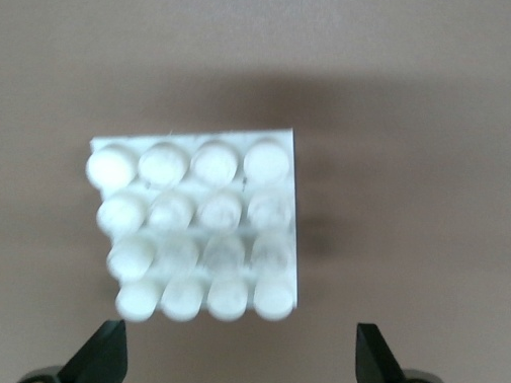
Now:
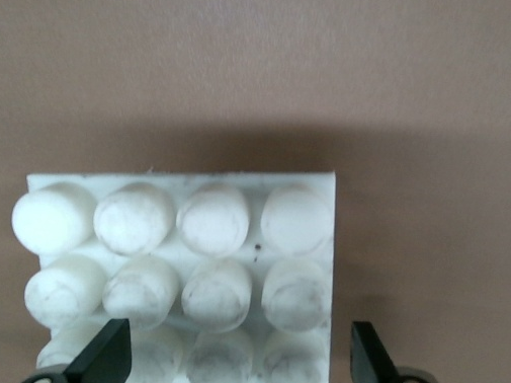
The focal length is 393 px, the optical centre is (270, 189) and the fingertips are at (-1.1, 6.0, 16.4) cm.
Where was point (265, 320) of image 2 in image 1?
[251, 229]
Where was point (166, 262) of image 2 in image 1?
[185, 193]
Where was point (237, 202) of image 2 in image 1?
[228, 151]
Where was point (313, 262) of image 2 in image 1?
[278, 189]
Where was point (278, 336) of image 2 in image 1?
[260, 238]
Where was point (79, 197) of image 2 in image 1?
[127, 152]
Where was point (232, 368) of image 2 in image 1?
[231, 259]
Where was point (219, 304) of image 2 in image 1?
[220, 218]
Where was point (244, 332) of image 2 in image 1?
[238, 237]
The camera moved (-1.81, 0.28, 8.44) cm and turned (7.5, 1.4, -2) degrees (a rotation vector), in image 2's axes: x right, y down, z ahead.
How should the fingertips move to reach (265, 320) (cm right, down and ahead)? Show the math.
Same point in image 1: (251, 229)
Lens distortion: small
With the camera's turn undone = (251, 229) rotated by (-7.5, -1.4, 2) degrees = (238, 281)
Shift in y = 281 − 320 = -39 px
Pixels from centre = 281 − 189 = 92 px
Depth = (focal length × move down − pixels from centre × move ahead) / shift = (393 × 0.28 − 92 × 8.44) / (-39) = (110.04 − 776.48) / (-39) = -666.44 / (-39) = 17.1 cm
Right of the camera = (x − centre x) × depth / focal length = (265 − 270) × 17.1 / 393 = -0.2 cm
Down from the camera = (y − centre y) × depth / focal length = (320 − 189) × 17.1 / 393 = 5.7 cm
Offset = (right, down, depth) − fingertips = (-0.2, 5.7, 17.1) − (-1.1, 6.0, 16.4) = (0.9, -0.3, 0.7) cm
Between the fingers? maybe
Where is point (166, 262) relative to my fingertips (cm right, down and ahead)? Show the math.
Same point in image 1: (185, 193)
Lens distortion: small
With the camera's turn undone = (185, 193) rotated by (-7.5, -1.4, 2) degrees = (173, 242)
Shift in y = 242 − 262 = -20 px
Pixels from centre = 242 − 189 = 53 px
Depth = (focal length × move down − pixels from centre × move ahead) / shift = (393 × 0.28 − 53 × 8.44) / (-20) = (110.04 − 447.32) / (-20) = -337.28 / (-20) = 16.9 cm
Right of the camera = (x − centre x) × depth / focal length = (166 − 270) × 16.9 / 393 = -4.5 cm
Down from the camera = (y − centre y) × depth / focal length = (262 − 189) × 16.9 / 393 = 3.1 cm
Offset = (right, down, depth) − fingertips = (-4.5, 3.1, 16.9) − (-1.1, 6.0, 16.4) = (-3.4, -2.9, 0.5) cm
Between the fingers? no
